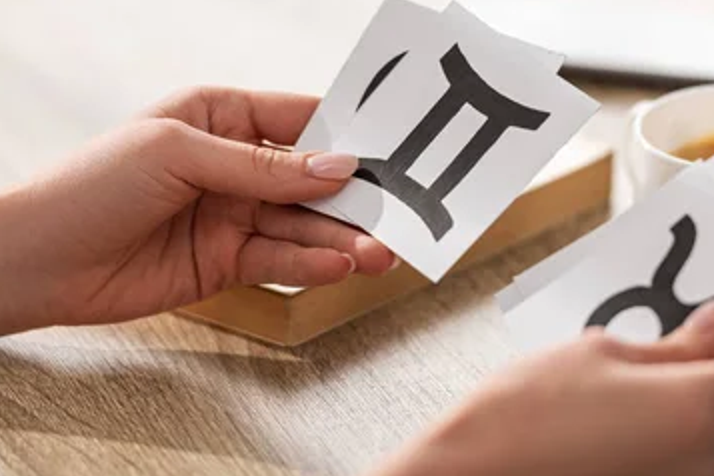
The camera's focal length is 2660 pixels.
Operator: For this image, determine the depth of the book at 367,295.
Robot: 106 centimeters.
Operator: Estimate the camera's range to the white card at 661,271.
Robot: 94 centimeters.
